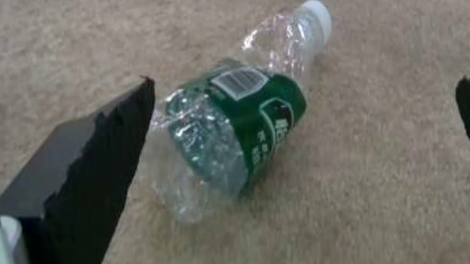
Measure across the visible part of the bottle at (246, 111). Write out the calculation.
True span ≈ 13.3 cm
Edges: (153, 185), (313, 59)
Span in the image = √((313 − 153)² + (185 − 59)²) = 204 px
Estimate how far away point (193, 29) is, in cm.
36.1
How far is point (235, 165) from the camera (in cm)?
20.3
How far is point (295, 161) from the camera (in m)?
0.257
